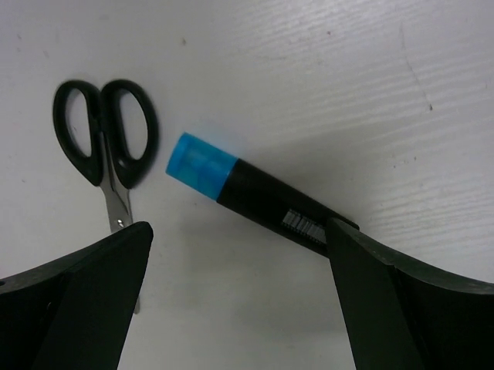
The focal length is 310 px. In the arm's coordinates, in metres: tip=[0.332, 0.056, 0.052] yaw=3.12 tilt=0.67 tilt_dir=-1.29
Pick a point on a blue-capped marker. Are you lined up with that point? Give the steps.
Blue-capped marker: pixel (211, 171)
Where the gripper would land, going straight down: (244, 217)
Gap right in the picture ≈ -0.016 m
Gap up in the picture ≈ 0.025 m
Picture right, in the arm's axes = (cos(yaw), sin(yaw)) = (cos(3.12), sin(3.12)) = (-1.000, 0.022)
Picture up, in the arm's axes = (-sin(yaw), cos(yaw)) = (-0.022, -1.000)
Move = gap right · picture right + gap up · picture up = -0.016 · (-1.000, 0.022) + 0.025 · (-0.022, -1.000) = (0.015, -0.025) m
Target = tip + move = (0.332, 0.056) + (0.015, -0.025) = (0.347, 0.031) m
Distance to move = √(0.015² + (-0.025)²) = 0.029 m
Lined up (within 0.02 m)? 0.029 ≥ 0.02, so no
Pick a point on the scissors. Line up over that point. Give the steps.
Scissors: pixel (110, 169)
Where the gripper would land, going straight down: (244, 217)
Gap right in the picture ≈ -0.084 m
Gap up in the picture ≈ 0.022 m
Picture right, in the arm's axes = (cos(yaw), sin(yaw)) = (cos(3.12), sin(3.12)) = (-1.000, 0.022)
Picture up, in the arm's axes = (-sin(yaw), cos(yaw)) = (-0.022, -1.000)
Move = gap right · picture right + gap up · picture up = -0.084 · (-1.000, 0.022) + 0.022 · (-0.022, -1.000) = (0.084, -0.024) m
Target = tip + move = (0.332, 0.056) + (0.084, -0.024) = (0.416, 0.032) m
Distance to move = √(0.084² + (-0.024)²) = 0.087 m
Lined up before the move (within 0.02 m)? 0.087 ≥ 0.02, so no
